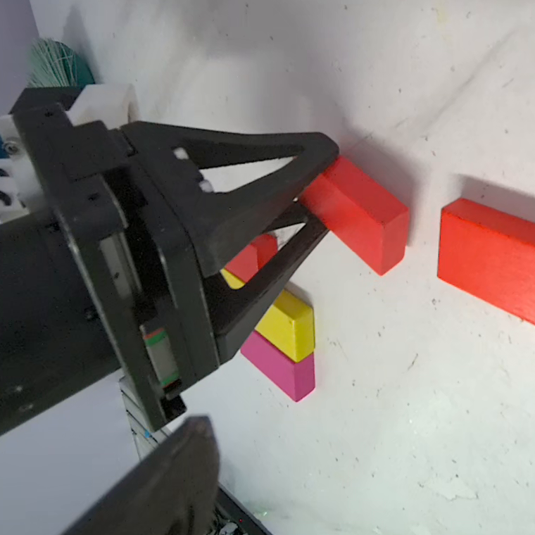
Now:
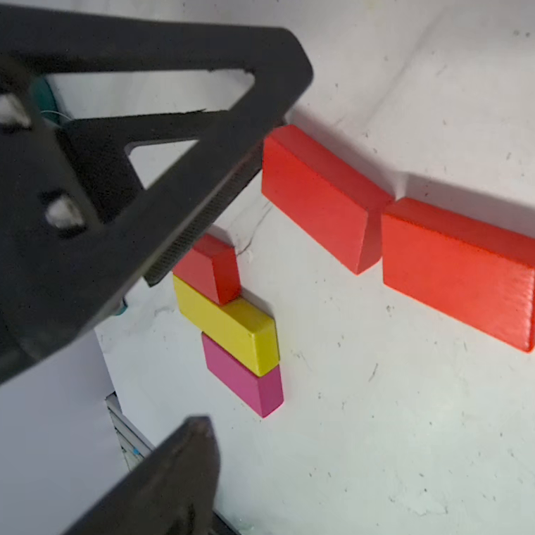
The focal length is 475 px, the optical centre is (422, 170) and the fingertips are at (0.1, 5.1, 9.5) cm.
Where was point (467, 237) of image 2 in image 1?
[524, 237]
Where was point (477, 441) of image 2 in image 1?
[514, 430]
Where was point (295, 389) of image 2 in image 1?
[328, 375]
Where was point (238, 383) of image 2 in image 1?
[272, 367]
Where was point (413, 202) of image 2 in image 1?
[469, 203]
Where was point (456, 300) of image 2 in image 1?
[510, 295]
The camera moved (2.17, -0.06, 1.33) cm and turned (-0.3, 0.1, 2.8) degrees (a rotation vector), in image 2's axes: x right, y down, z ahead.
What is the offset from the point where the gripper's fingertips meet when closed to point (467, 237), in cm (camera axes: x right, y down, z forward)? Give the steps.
In image 1: (524, 237)
Lens distortion: small
Without the rotation = (524, 237) rotated by (0.3, -0.1, -2.8) degrees = (526, 229)
Parallax in x = 526 - 467 = 59 px
Pixels from centre = 526 - 422 = 104 px
Depth = (focal length * move right - pixels from centre * move ahead) / parallax = (475 * 2.17 - 104 * 1.33) / 59 = (1030.75 - 138.32) / 59 = 892.43 / 59 = 15.1 cm
Right of the camera = (x - centre x) * depth / focal length = (467 - 422) * 15.1 / 475 = 1.4 cm
Down from the camera = (y - centre y) * depth / focal length = (237 - 170) * 15.1 / 475 = 2.1 cm
From the fingertips = (right, down, depth) - fingertips = (1.4, 2.1, 15.1) - (0.1, 5.1, 9.5) = (1.3, -3.0, 5.6) cm
Is that point where the fingertips would close? no
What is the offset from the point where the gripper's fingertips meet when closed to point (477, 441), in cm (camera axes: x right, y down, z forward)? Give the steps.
In image 1: (514, 430)
Lens distortion: small
Without the rotation = (514, 430) rotated by (0.3, -0.1, -2.8) degrees = (525, 422)
Parallax in x = 525 - 477 = 48 px
Pixels from centre = 525 - 422 = 103 px
Depth = (focal length * move right - pixels from centre * move ahead) / parallax = (475 * 2.17 - 103 * 1.33) / 48 = (1030.75 - 136.99) / 48 = 893.76 / 48 = 18.6 cm
Right of the camera ~ 2.2 cm
Down from the camera ~ 9.9 cm
From the fingertips = (right, down, depth) - fingertips = (2.2, 9.9, 18.6) - (0.1, 5.1, 9.5) = (2.1, 4.8, 9.1) cm
Is that point where the fingertips would close? no
